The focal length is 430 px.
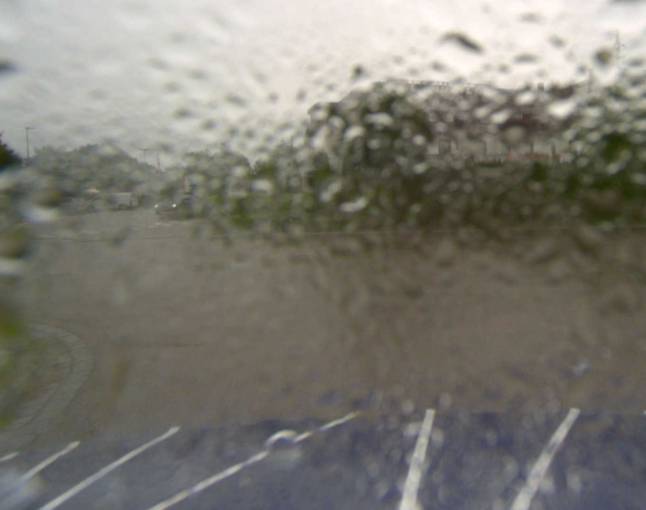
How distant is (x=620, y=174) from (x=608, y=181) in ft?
1.87

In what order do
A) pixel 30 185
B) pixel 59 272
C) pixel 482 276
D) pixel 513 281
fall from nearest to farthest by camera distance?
pixel 513 281 < pixel 482 276 < pixel 59 272 < pixel 30 185

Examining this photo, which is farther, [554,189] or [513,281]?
[554,189]

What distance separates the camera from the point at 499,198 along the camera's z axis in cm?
1675

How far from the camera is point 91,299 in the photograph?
909 centimetres

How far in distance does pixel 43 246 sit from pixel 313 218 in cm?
1050

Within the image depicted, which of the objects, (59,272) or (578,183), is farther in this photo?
(578,183)

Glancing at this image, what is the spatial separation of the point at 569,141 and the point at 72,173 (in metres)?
51.6

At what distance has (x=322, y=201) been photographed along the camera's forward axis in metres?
21.9

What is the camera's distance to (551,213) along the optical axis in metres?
16.2

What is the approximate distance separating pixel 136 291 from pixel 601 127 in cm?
1967

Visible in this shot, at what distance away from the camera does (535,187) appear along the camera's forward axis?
16240mm

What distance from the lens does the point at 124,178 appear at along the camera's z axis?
2292 inches

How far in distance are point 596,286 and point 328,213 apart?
52.7ft

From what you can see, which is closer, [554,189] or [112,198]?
[554,189]

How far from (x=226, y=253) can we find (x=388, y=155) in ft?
34.2

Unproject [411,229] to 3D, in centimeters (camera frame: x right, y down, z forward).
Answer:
(388, -105, 1807)

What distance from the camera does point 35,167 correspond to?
165 ft

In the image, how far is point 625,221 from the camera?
15335 millimetres

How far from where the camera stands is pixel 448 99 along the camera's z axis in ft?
131

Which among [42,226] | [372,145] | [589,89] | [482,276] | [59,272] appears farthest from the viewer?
[589,89]

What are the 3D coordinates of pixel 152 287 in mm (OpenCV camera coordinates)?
(-3191, 567, 9876)

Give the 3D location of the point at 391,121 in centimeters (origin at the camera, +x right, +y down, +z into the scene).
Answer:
(359, -683, 2117)
